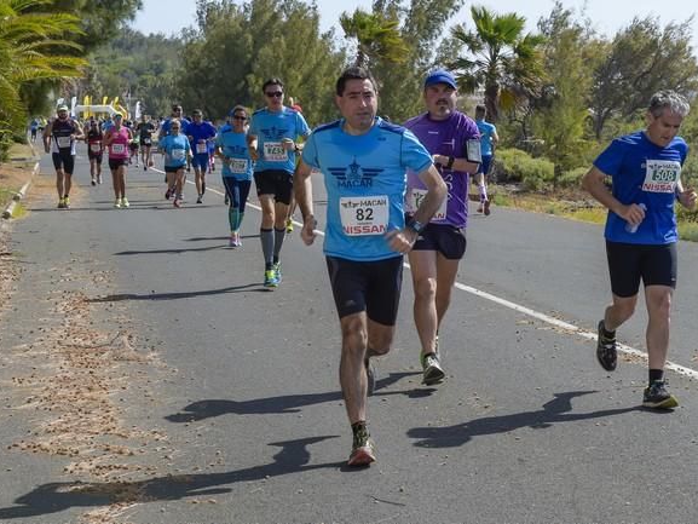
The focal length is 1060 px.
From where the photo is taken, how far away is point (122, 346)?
322 inches

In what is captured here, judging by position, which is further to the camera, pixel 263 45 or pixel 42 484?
pixel 263 45

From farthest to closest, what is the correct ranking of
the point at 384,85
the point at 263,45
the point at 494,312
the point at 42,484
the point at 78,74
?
1. the point at 263,45
2. the point at 384,85
3. the point at 78,74
4. the point at 494,312
5. the point at 42,484

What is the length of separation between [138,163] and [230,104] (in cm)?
2202

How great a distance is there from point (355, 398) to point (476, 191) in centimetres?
2289

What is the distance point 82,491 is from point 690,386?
4003mm

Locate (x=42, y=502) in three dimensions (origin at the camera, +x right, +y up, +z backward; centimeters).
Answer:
(-139, -110, -480)

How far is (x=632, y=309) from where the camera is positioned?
22.3ft

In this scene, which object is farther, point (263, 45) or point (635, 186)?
point (263, 45)

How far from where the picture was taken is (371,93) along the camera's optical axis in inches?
216

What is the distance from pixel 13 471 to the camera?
17.2 ft

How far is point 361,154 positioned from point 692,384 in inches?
117

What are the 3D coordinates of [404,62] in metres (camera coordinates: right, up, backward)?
(2.59, 9.29, -49.13)

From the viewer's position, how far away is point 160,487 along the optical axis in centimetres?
501

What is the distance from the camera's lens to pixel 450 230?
7.11 meters

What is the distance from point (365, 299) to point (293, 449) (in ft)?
2.92

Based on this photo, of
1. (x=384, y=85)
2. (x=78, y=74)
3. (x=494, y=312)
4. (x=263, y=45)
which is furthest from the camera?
(x=263, y=45)

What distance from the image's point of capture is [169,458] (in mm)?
5456

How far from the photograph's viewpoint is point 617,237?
21.9ft

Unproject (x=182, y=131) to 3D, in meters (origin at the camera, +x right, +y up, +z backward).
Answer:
(-3.70, 2.89, -23.37)

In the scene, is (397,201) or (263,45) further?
(263,45)

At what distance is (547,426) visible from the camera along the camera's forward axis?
5.97m

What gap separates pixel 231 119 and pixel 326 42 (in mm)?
45677
